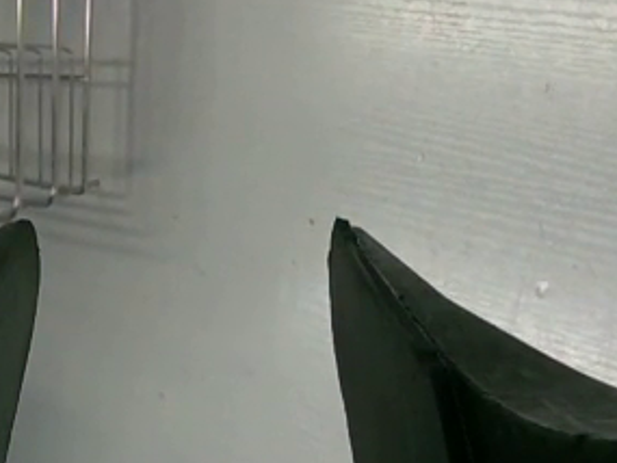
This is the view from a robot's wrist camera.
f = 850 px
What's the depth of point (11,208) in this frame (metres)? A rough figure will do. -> 0.54 metres
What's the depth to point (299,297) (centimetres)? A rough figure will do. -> 41 centimetres
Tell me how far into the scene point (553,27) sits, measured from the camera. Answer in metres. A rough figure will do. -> 0.33 metres
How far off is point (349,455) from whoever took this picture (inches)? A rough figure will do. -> 16 inches
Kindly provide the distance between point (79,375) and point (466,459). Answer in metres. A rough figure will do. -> 0.47 metres
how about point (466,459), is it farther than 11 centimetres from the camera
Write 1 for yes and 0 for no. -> 0
